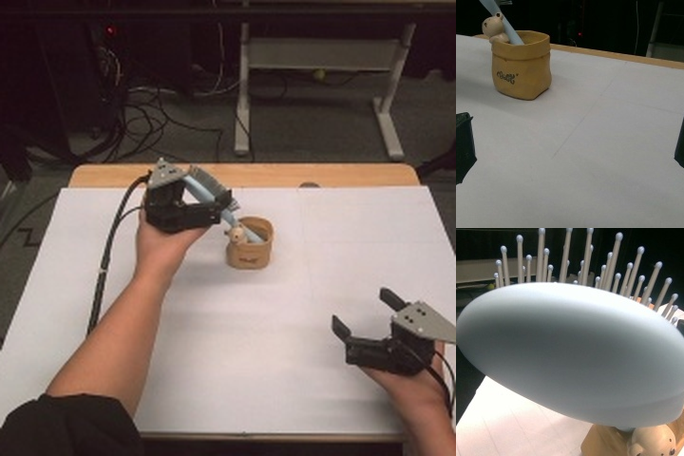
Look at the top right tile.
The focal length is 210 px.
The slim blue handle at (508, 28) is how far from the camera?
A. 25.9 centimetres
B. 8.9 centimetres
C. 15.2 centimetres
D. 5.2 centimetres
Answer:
A
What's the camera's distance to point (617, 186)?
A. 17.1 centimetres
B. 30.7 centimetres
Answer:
A
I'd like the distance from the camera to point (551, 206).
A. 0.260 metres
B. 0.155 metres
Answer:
B
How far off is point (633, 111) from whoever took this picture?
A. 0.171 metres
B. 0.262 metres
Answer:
B
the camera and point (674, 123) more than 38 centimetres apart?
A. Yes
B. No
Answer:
B
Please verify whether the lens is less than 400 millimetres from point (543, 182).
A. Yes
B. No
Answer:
A
